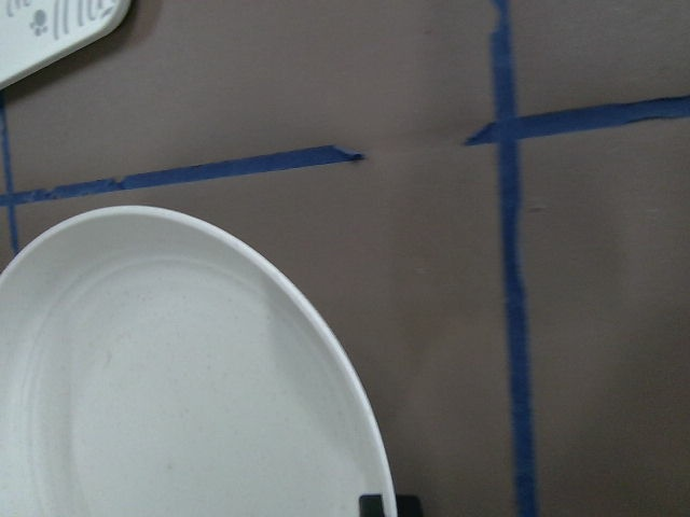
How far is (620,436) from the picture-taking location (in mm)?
224

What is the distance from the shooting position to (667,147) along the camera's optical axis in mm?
207

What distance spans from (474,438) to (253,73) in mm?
239

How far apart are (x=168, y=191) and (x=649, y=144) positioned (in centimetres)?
27.6

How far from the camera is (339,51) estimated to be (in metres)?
0.270

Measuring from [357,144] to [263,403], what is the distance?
0.142 meters

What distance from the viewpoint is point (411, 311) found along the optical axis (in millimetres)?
264

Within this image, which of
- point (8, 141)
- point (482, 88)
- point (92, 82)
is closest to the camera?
point (482, 88)

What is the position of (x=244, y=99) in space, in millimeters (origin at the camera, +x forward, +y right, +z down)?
(301, -62, -95)

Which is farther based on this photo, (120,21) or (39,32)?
(39,32)

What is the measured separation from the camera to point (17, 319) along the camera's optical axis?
231 millimetres

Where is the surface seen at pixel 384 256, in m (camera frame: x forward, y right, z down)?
(0.268, 0.020, 0.000)

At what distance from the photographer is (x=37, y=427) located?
0.236 meters

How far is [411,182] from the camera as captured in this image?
258 mm

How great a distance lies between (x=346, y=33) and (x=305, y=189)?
86 millimetres

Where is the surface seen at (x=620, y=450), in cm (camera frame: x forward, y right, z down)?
(22.4, 12.4, 8.8)

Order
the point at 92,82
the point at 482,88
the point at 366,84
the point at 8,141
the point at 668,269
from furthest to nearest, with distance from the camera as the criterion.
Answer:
the point at 8,141
the point at 92,82
the point at 366,84
the point at 482,88
the point at 668,269

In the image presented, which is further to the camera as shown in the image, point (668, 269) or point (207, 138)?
point (207, 138)

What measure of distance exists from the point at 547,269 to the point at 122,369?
200 mm

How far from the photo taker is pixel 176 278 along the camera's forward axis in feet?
0.785

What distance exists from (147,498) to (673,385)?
232 millimetres

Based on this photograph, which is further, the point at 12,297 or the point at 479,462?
the point at 479,462

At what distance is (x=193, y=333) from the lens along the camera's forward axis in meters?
0.232
